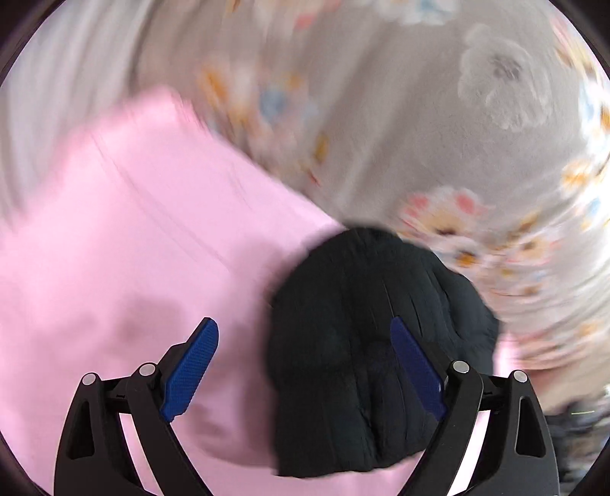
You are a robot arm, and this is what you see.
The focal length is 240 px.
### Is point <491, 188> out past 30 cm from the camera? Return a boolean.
True

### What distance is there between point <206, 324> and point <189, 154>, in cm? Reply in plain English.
It's about 36.0 cm.

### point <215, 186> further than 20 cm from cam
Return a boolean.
True

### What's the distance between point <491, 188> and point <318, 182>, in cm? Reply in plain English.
Estimated: 38.5 cm.

